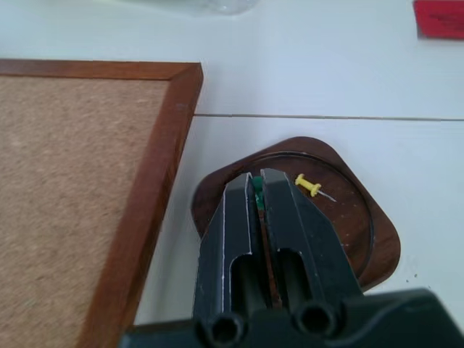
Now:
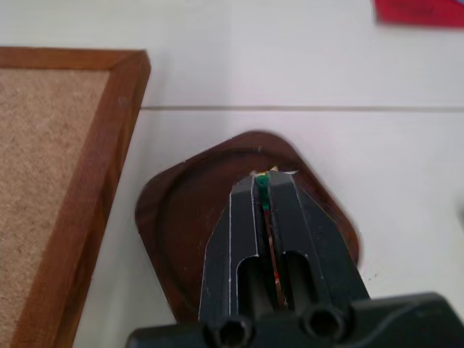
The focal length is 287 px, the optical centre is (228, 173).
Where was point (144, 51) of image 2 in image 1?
[199, 63]
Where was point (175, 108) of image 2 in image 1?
[227, 114]
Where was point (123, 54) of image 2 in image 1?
[182, 65]
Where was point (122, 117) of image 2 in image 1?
[181, 121]
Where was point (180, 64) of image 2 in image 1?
[232, 75]
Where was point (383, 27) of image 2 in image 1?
[425, 40]
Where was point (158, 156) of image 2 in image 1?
[213, 156]
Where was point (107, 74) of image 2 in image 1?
[167, 83]
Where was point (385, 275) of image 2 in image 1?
[425, 275]
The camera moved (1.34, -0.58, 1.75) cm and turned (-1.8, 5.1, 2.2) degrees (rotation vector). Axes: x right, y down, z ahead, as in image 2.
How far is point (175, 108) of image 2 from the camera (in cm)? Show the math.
Same point in image 1: (227, 114)
Lens distortion: small
With the camera's turn undone = (227, 114) rotated by (1.8, -5.1, -2.2) degrees = (199, 105)
Shift in x = 199 - 175 = 24 px
Pixels from centre = 199 - 228 = -29 px
Depth = (focal length * move right - pixels from centre * move ahead) / shift = (287 * 1.34 - (-29) * 1.75) / 24 = (384.58 - (-50.75)) / 24 = 435.33 / 24 = 18.1 cm
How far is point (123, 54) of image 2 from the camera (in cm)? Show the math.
Same point in image 1: (182, 65)
Lens distortion: small
With the camera's turn undone = (182, 65) rotated by (1.8, -5.1, -2.2) degrees = (150, 55)
Shift in x = 150 - 123 = 27 px
Pixels from centre = 150 - 228 = -78 px
Depth = (focal length * move right - pixels from centre * move ahead) / shift = (287 * 1.34 - (-78) * 1.75) / 27 = (384.58 - (-136.5)) / 27 = 521.08 / 27 = 19.3 cm
